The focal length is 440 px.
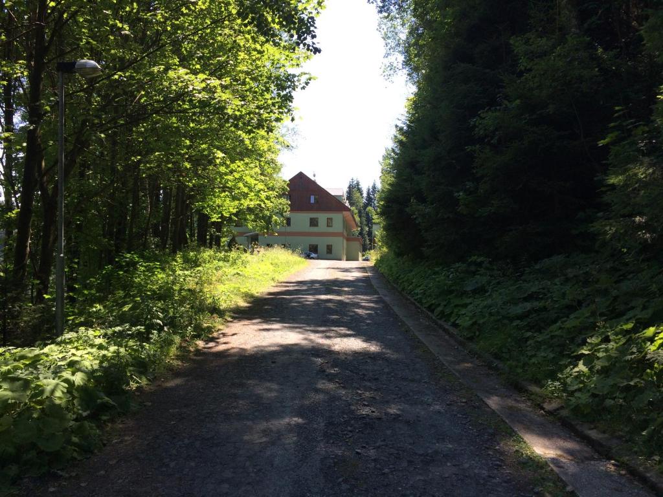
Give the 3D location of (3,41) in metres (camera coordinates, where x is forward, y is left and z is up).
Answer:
(8.34, 6.15, 3.89)

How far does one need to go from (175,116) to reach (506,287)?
8.52 m

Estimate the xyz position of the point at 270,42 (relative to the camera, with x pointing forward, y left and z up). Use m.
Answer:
(10.40, 1.42, 4.82)

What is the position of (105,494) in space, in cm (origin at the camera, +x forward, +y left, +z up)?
(320, 162, -177)

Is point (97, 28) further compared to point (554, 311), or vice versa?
point (97, 28)

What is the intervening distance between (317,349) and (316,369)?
120cm

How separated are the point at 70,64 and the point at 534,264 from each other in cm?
943

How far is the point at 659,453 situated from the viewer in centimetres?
356

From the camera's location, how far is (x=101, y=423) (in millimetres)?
4352

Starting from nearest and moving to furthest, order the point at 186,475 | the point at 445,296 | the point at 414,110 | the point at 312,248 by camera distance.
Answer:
the point at 186,475 → the point at 445,296 → the point at 414,110 → the point at 312,248

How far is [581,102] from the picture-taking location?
8477 mm

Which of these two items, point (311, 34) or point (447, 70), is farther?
point (447, 70)

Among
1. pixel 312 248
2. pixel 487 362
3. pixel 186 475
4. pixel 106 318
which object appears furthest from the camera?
pixel 312 248

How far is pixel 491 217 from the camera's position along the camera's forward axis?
34.3ft

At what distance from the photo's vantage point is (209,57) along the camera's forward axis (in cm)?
1079

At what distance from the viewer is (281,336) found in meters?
8.51

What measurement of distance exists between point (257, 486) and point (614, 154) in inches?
260

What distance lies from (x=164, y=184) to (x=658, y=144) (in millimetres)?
12580

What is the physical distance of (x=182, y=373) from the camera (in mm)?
6195

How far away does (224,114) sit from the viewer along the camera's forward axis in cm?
935

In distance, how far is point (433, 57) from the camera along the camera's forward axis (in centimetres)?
1465

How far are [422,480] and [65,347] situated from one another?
4.38 m

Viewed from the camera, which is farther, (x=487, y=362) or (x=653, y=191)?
(x=487, y=362)
